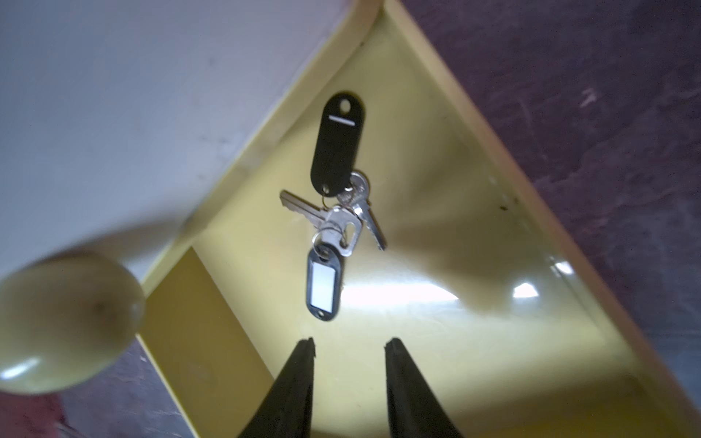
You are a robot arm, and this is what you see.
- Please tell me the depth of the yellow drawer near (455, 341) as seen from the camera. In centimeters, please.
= 12.9
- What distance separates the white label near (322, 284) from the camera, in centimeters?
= 15.2
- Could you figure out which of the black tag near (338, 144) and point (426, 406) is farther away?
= black tag near (338, 144)
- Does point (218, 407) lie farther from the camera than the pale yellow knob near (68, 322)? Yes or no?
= yes
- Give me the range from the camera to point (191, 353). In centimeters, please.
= 15.3
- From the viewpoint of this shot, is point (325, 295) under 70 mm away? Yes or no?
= no
